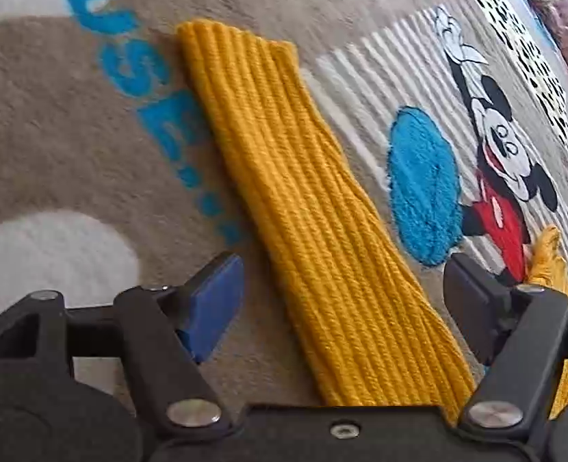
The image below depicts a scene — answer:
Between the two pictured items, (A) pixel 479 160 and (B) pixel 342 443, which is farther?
(A) pixel 479 160

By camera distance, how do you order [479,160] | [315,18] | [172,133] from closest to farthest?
1. [172,133]
2. [315,18]
3. [479,160]

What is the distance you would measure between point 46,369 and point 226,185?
0.440 feet

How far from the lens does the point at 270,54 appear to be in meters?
0.23

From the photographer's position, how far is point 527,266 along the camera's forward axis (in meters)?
0.39

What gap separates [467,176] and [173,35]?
0.25 m

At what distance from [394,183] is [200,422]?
9.30 inches

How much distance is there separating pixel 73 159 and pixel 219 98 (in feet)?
0.22

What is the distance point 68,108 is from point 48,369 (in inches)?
4.47

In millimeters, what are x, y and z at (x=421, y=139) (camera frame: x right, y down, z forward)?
(93, -61, 332)

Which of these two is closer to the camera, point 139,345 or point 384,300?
point 139,345

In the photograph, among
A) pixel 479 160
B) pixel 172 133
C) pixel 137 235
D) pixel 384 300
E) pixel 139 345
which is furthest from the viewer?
pixel 479 160

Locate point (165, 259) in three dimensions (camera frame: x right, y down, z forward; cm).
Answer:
(-4.0, 1.0, 17.0)

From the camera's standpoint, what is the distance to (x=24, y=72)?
15.0 centimetres

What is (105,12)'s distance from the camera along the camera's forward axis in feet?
0.59

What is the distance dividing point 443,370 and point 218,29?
187 mm

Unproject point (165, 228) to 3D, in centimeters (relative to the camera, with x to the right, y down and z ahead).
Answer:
(-4.1, 0.0, 17.4)

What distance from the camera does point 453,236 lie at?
0.31m

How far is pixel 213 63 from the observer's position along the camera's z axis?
0.660 feet

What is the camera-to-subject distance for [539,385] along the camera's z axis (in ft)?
0.21

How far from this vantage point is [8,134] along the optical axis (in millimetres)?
141

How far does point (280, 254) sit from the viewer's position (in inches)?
7.52

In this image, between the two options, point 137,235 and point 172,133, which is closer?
point 137,235
